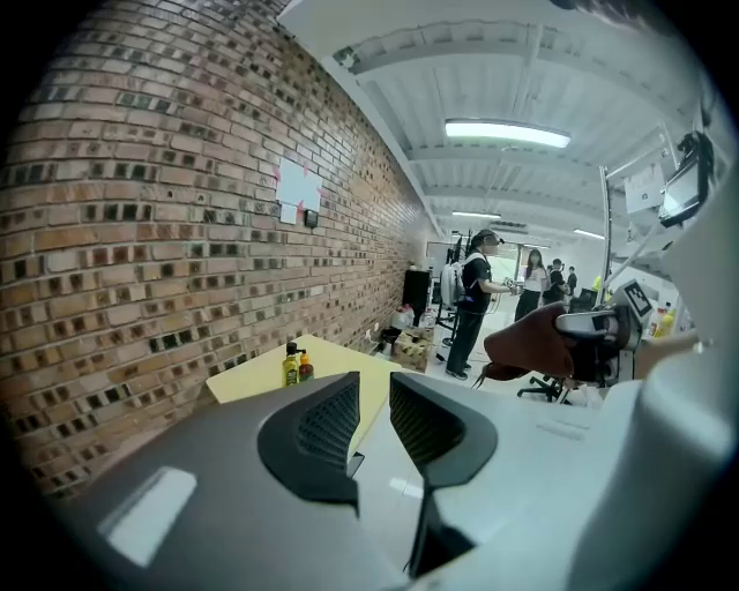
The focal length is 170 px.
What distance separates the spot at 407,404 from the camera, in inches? 3.3 inches
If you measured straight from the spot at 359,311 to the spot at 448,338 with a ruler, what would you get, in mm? 1789 millimeters
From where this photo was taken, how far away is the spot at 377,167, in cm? 146.4 centimeters
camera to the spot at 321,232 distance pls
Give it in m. 1.010 meters
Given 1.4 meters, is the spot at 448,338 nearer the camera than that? no
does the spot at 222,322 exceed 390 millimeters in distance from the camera yes
